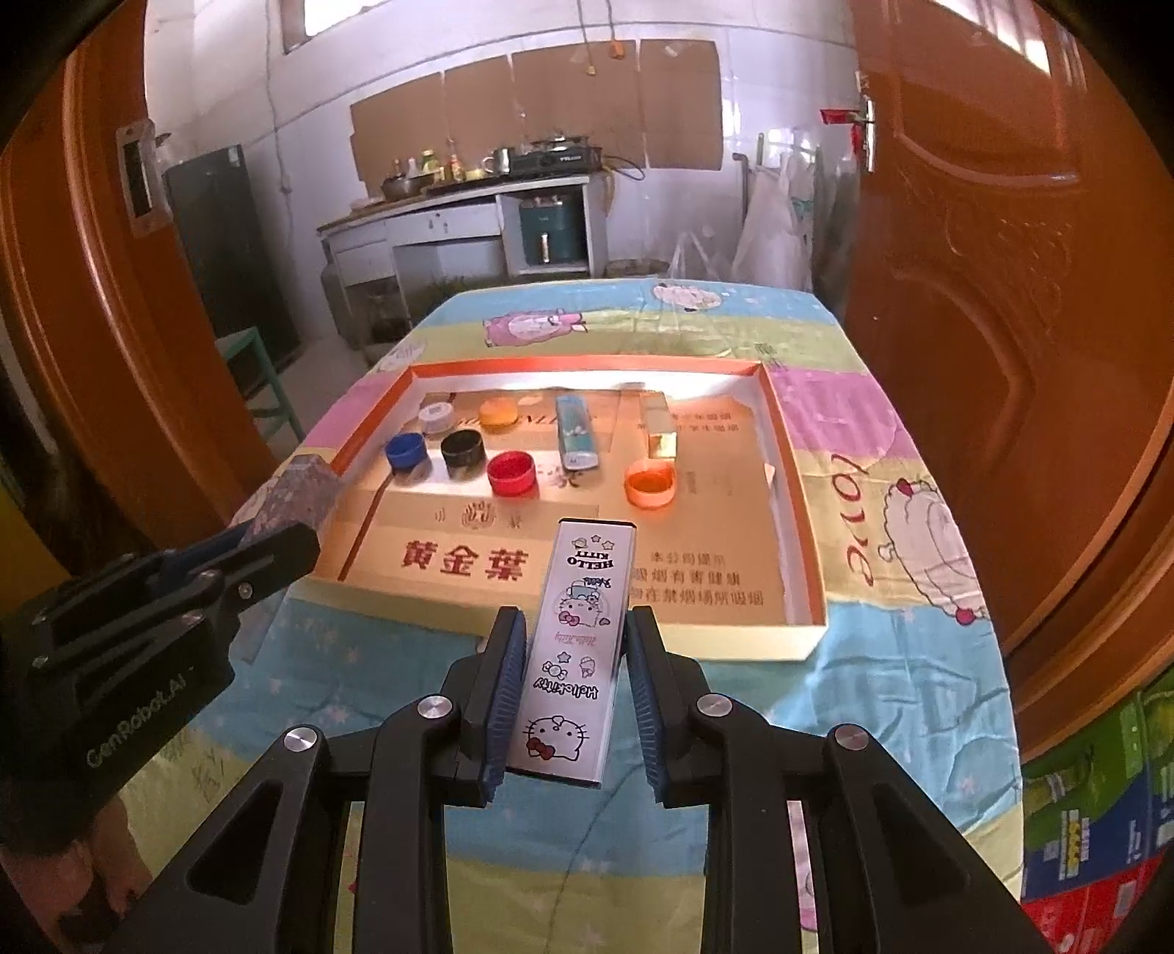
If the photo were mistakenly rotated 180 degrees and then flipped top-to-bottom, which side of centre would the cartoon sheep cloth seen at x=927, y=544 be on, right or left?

Left

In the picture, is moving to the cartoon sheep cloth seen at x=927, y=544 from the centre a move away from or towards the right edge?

Towards

